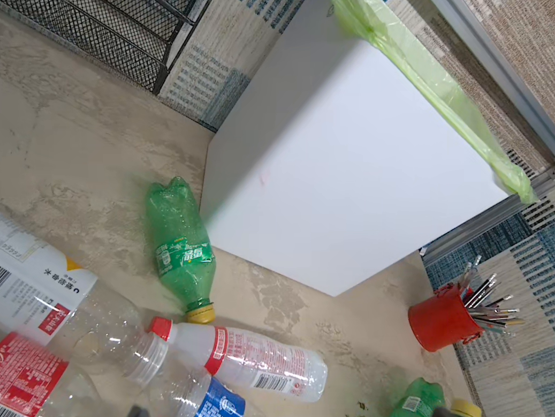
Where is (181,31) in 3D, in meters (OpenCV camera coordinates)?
(-0.137, -0.236, 0.529)

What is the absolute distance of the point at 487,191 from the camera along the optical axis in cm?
41.6

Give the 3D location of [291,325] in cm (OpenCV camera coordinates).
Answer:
(2.0, 15.4, 50.4)

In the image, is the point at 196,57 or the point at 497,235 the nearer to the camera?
the point at 196,57

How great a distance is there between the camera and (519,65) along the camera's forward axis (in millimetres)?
610

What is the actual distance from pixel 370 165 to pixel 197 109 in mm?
365

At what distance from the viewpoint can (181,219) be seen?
41.2cm

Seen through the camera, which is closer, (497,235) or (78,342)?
(78,342)

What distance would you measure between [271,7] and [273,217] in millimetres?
303

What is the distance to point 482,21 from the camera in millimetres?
558

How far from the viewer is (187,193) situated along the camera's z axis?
432 mm

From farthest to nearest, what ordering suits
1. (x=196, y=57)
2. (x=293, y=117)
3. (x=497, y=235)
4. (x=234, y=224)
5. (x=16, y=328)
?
1. (x=497, y=235)
2. (x=196, y=57)
3. (x=234, y=224)
4. (x=293, y=117)
5. (x=16, y=328)

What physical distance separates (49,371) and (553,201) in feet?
3.096

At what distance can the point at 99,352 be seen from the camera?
29.2cm

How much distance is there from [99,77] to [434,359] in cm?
75.2

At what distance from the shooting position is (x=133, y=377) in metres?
0.308

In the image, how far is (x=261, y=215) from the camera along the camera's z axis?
44.2cm

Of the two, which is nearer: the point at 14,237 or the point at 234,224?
the point at 14,237

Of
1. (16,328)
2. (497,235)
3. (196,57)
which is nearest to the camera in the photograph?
(16,328)

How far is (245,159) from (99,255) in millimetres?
185

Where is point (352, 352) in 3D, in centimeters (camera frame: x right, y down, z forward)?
(11.7, 21.1, 55.4)

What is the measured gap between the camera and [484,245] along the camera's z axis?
0.873 m

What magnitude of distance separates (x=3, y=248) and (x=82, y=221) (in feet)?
0.416
